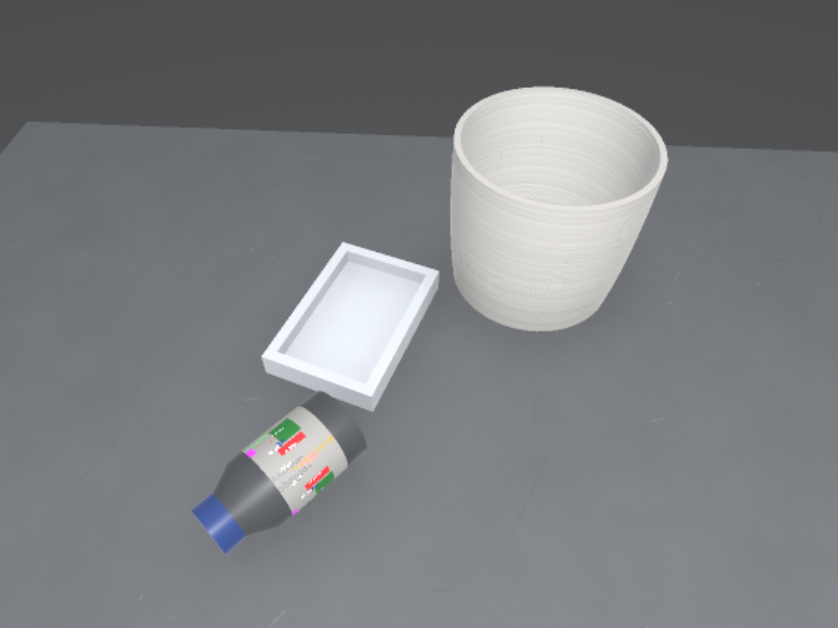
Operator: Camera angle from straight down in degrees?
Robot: About 40°.
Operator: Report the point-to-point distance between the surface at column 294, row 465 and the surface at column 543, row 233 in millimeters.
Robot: About 191 millimetres.
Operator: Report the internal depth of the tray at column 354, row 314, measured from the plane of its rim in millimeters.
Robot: About 11 millimetres.
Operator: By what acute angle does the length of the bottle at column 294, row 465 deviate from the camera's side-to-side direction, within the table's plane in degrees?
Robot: About 46°.
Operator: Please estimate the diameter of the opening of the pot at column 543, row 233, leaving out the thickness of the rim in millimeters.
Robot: About 124 millimetres.
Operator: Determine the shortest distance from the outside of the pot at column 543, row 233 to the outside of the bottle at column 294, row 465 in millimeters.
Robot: About 134 millimetres.
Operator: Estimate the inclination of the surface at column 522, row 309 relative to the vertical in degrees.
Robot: About 6°.
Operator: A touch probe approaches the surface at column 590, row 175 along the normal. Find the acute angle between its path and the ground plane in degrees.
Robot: About 3°.
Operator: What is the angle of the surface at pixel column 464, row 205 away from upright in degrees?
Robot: About 1°.
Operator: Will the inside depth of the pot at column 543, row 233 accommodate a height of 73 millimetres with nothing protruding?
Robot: Yes.
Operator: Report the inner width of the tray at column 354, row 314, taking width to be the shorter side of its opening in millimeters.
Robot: About 64 millimetres.
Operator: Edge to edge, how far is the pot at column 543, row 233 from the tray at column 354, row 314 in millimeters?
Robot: About 12 millimetres.
